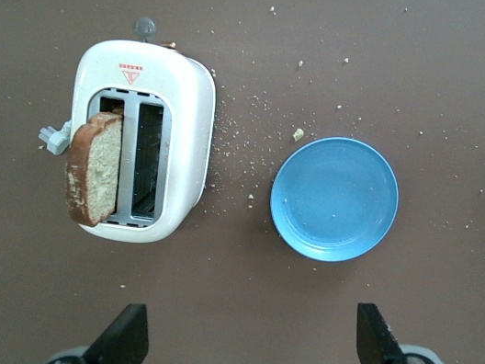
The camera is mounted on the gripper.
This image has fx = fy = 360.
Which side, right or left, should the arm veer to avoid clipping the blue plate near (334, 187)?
Left

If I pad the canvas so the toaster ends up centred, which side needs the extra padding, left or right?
Left

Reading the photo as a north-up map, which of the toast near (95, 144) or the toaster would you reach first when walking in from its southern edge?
The toast

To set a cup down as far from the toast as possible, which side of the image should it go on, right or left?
Right

